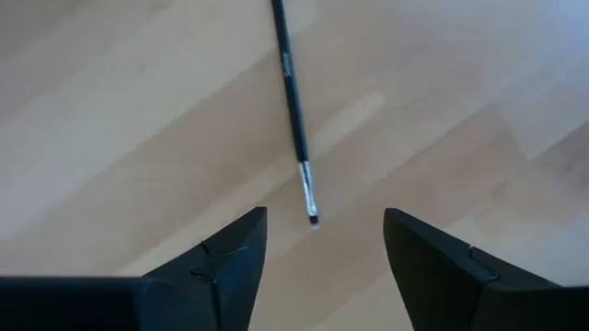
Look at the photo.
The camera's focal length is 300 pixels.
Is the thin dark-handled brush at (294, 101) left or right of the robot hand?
Left, judging by the image.

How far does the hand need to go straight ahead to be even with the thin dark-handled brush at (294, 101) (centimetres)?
Approx. 6.2 centimetres.

